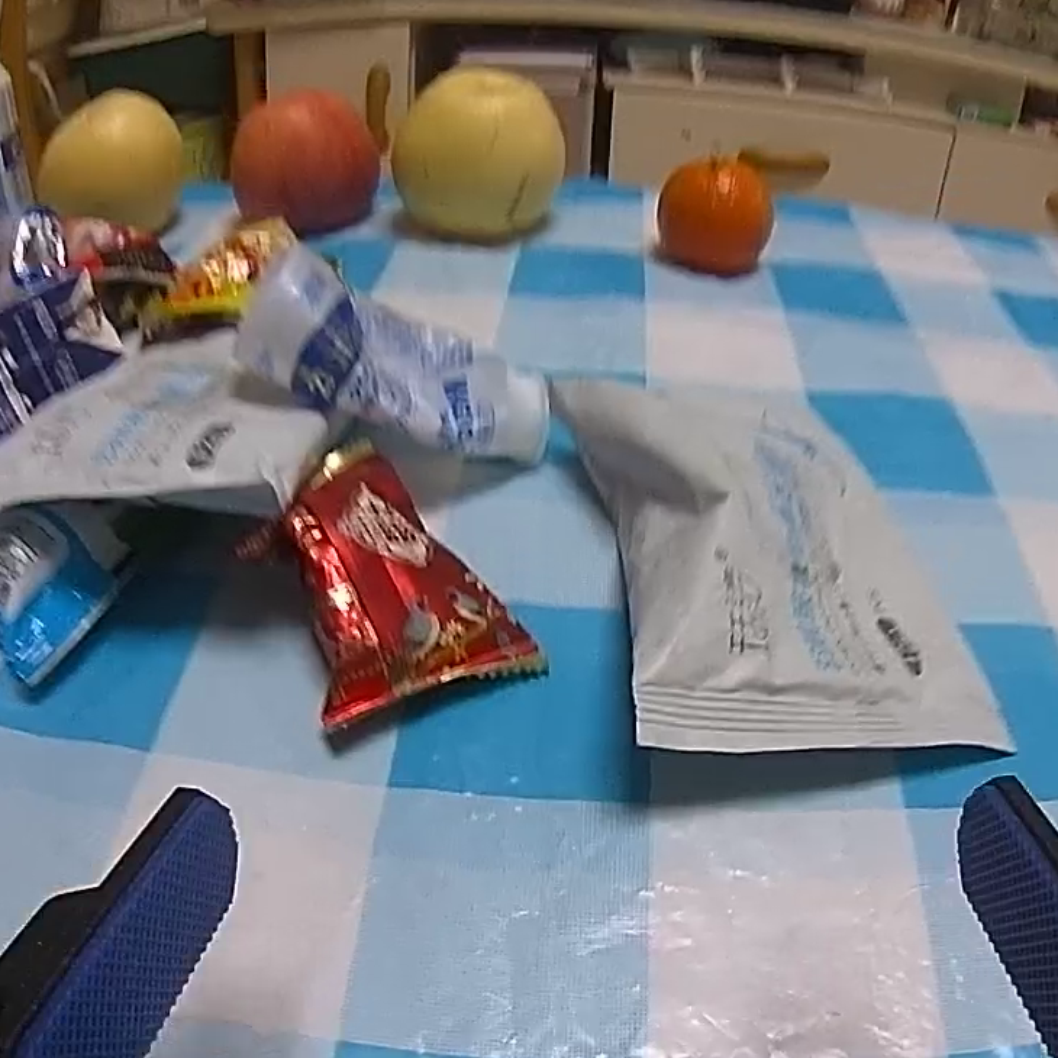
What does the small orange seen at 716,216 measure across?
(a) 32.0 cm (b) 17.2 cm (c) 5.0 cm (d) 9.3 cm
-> (c)
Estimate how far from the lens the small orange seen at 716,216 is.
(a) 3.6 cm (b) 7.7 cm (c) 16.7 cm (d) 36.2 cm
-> (d)
